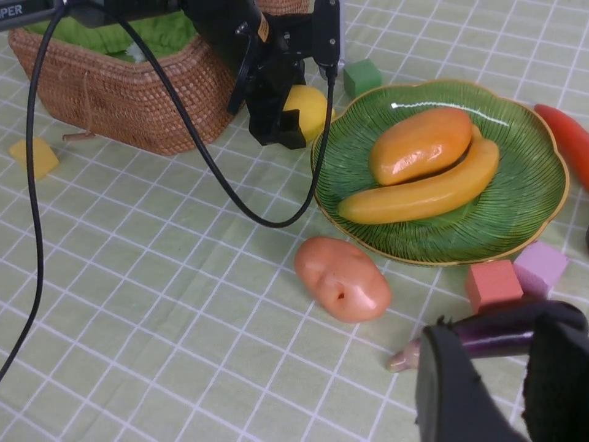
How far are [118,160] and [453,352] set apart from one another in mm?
637

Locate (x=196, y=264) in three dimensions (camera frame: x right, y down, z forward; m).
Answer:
(-0.103, 0.046, 0.575)

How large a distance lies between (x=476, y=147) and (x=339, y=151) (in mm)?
141

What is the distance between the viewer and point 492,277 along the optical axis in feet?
1.623

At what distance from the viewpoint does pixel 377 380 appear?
486mm

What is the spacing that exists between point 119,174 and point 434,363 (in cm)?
62.0

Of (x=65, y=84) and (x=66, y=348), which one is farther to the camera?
(x=65, y=84)

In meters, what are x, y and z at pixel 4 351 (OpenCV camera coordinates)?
(-0.285, 0.128, 0.538)

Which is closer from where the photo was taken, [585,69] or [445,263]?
[445,263]

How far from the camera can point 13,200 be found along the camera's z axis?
659mm

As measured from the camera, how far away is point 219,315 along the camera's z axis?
1.762 feet

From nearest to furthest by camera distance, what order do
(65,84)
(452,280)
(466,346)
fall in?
(466,346)
(452,280)
(65,84)

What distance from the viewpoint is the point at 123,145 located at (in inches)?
27.30

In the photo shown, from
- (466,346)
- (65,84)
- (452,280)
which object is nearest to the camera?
(466,346)

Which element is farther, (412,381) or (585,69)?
(585,69)

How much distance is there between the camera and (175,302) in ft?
1.809

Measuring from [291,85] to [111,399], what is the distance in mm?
350

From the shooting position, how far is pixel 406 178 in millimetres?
573

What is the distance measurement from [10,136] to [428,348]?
75.6cm

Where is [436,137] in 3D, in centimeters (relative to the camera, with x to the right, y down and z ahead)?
(14.2, -8.3, 56.7)

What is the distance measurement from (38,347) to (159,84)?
0.961 ft

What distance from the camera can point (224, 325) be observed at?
531mm

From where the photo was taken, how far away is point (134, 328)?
53.9cm
